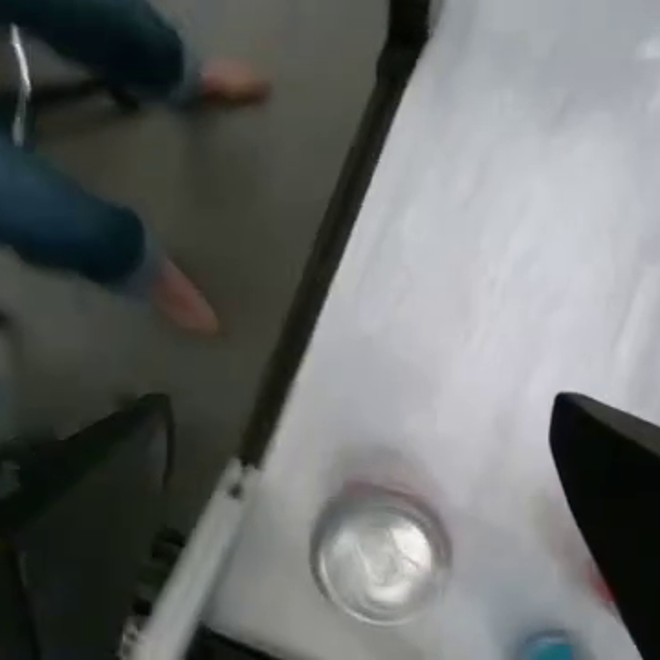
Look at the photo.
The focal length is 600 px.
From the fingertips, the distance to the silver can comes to 12 inches.
